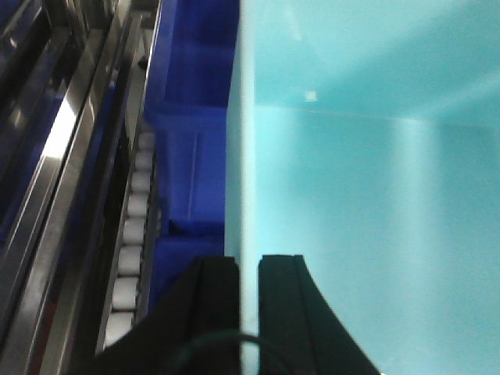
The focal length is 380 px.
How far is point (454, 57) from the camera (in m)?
0.228
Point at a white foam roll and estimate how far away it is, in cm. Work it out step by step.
Location: (129, 258)
Edges: (128, 275), (130, 246)
Span in the image = sqrt((130 - 128)^2 + (275 - 246)^2) = 29 px
True span: about 3.2 cm
Distance = focal length * true span / span in the image = 380 * 3.2 / 29 = 41.9 cm
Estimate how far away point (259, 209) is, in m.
0.236
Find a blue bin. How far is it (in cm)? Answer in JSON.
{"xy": [191, 60], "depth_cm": 74.1}
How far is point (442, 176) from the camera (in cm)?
24.4
